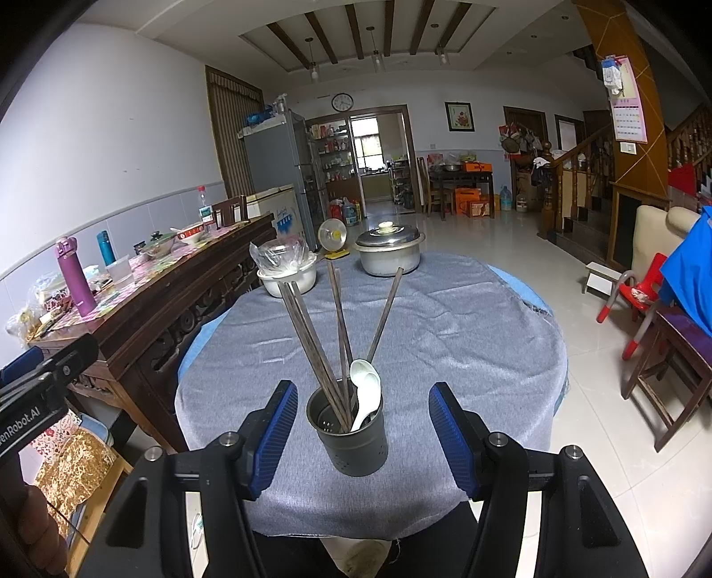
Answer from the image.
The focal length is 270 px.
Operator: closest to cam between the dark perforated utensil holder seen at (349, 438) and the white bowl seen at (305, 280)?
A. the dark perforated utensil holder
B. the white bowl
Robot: A
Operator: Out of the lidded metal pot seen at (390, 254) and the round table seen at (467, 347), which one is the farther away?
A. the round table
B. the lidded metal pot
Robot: B
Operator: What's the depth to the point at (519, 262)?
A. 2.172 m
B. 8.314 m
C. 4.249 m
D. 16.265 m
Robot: A
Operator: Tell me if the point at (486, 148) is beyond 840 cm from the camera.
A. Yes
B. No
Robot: B
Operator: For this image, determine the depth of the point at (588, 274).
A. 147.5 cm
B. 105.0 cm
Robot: A
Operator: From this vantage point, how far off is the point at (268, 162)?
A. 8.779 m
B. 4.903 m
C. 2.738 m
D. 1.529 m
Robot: C
